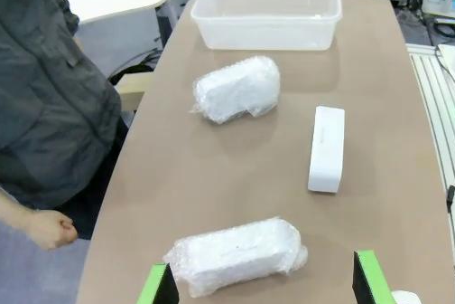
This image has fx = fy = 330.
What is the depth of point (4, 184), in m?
0.532
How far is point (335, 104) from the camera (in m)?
0.620
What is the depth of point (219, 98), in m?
0.564
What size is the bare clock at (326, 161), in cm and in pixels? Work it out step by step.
Actual span ~ 14.0 cm
Edges: (323, 192), (332, 107)
Span in pixels = sqrt((332 - 323)**2 + (192 - 107)**2) = 85 px
